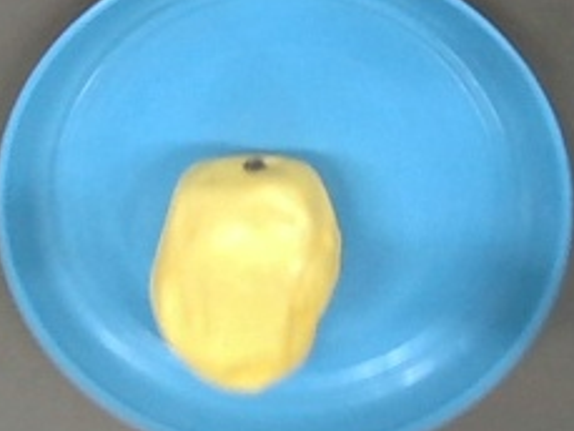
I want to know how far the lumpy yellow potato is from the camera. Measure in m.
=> about 0.306 m
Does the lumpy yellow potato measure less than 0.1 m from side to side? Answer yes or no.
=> yes
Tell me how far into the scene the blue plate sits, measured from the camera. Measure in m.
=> about 0.339 m
